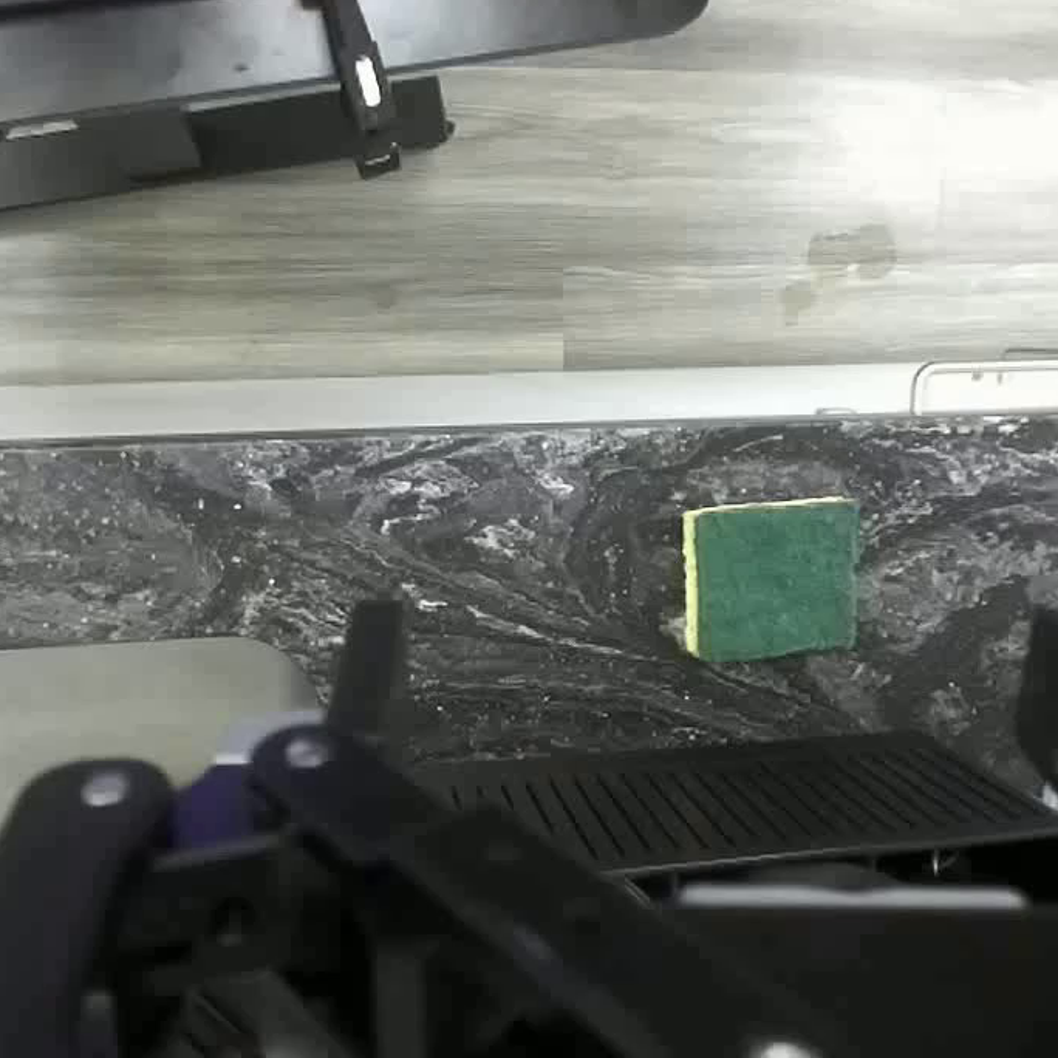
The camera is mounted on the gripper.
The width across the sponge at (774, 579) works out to 8.6 centimetres.
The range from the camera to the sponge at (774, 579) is 53.7 centimetres.
